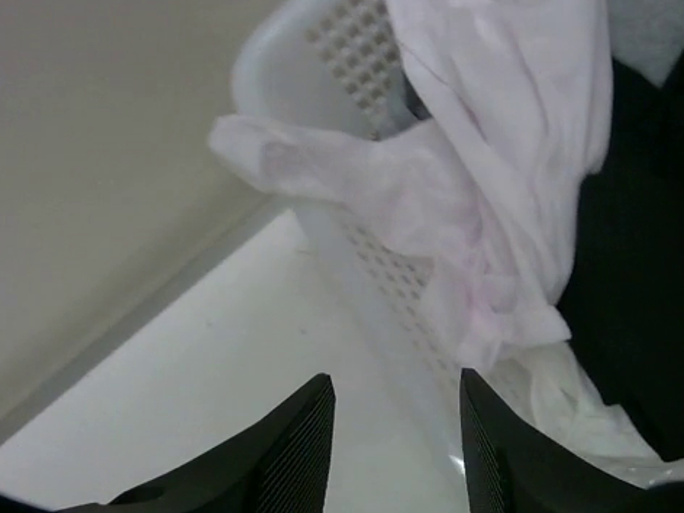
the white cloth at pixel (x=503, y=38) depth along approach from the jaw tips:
6.8 in.
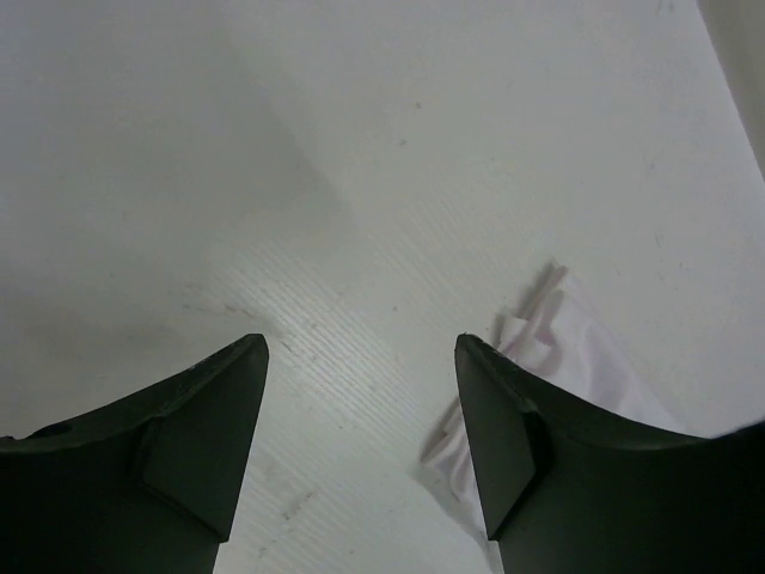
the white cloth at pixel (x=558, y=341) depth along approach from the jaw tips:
2.8 in.
